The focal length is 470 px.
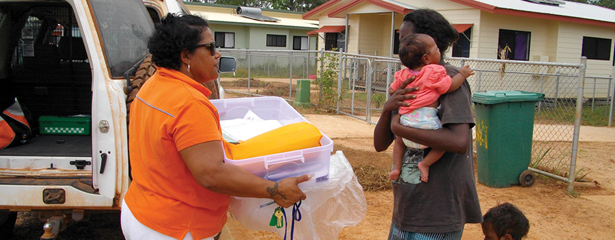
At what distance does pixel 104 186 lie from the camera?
309 centimetres

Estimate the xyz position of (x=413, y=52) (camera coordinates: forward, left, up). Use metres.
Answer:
(2.26, -0.51, 0.33)

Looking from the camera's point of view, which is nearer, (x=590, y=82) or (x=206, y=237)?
(x=206, y=237)

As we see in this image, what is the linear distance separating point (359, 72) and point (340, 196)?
10.1m

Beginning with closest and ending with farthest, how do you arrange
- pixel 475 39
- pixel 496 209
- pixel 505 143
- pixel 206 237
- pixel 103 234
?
pixel 206 237
pixel 496 209
pixel 103 234
pixel 505 143
pixel 475 39

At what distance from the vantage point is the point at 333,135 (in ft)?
30.6

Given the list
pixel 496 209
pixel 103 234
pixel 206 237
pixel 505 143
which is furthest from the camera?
pixel 505 143

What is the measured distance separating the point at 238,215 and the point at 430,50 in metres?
1.27

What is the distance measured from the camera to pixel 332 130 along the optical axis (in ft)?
32.9

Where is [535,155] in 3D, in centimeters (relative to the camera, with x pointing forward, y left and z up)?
(803, -392, -61)

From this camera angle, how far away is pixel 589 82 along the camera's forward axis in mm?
16828

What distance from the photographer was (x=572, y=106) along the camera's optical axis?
12086 millimetres

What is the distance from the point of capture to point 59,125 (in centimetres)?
445

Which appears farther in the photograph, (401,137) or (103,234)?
(103,234)

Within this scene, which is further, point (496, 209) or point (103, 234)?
point (103, 234)

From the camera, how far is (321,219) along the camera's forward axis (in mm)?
2494

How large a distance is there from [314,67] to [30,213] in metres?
12.9

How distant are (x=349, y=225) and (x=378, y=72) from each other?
12.4 m

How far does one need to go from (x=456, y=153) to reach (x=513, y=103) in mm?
4014

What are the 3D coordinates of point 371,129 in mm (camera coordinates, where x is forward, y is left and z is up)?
(10320, -1413, -208)

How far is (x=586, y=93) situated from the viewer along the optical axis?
16531 millimetres

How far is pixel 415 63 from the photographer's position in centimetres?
229

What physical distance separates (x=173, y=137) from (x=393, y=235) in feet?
4.17
